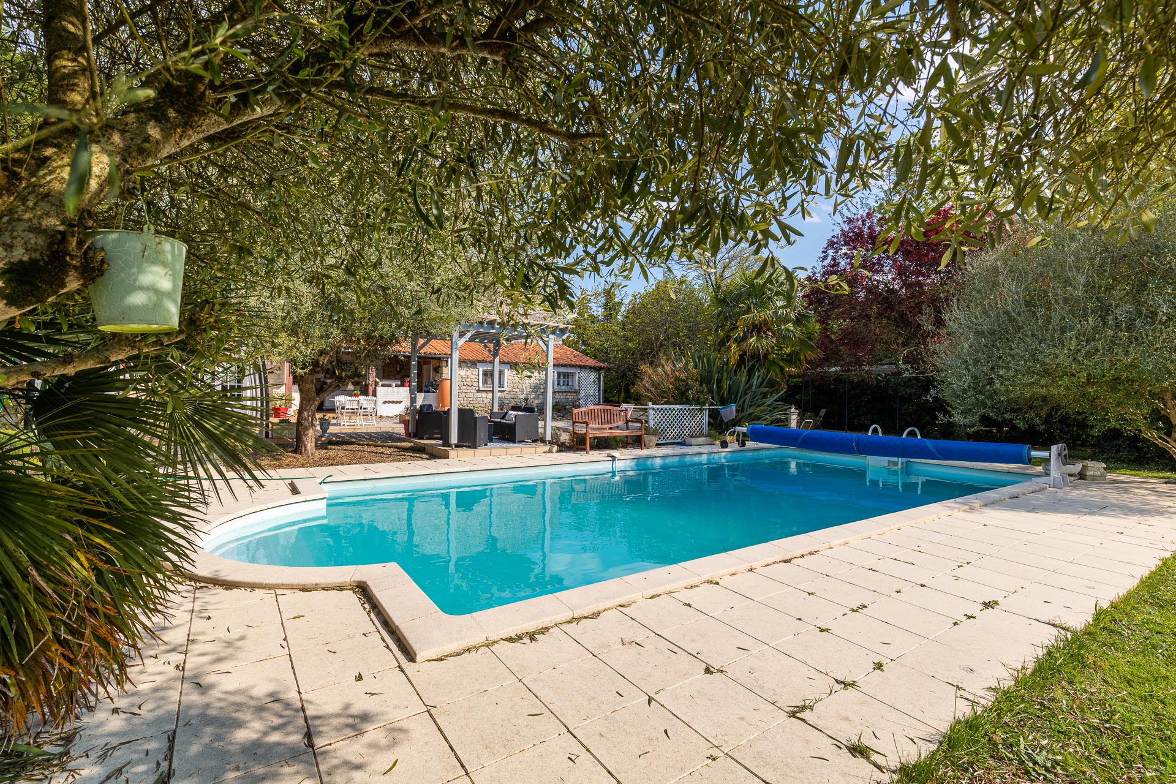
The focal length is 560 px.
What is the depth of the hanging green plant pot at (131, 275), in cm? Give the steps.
Opposite edges: (137, 231), (137, 333)
Actual size: about 27.5 cm
Size in pixels = 333 - 231 = 102 px
Distance = focal length * actual size / size in pixels = 560 * 27.5 / 102 = 151.0 cm
